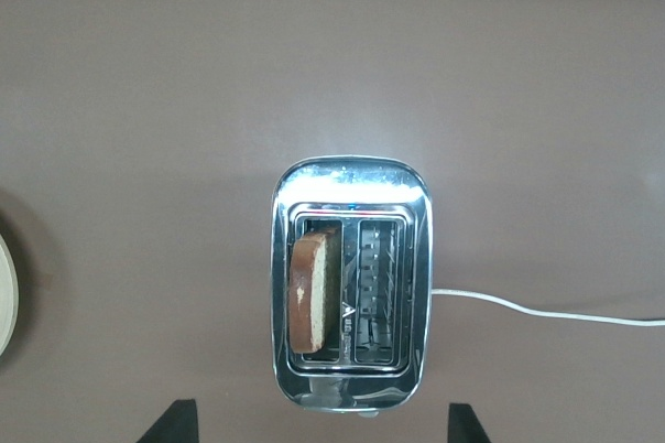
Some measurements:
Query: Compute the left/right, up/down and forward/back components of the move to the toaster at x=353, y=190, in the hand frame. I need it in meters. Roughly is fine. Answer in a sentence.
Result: I'd say 0.01 m right, 0.09 m up and 0.24 m forward.
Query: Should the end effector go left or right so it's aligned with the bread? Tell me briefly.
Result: Going by the photo, left.
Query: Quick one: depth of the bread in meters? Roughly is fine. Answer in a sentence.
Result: The depth is 0.36 m.
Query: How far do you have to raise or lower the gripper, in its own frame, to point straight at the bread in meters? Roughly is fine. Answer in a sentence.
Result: It's 0.01 m up.
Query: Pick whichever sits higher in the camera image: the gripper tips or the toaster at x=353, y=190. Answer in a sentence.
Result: The toaster at x=353, y=190 is higher in the camera image.
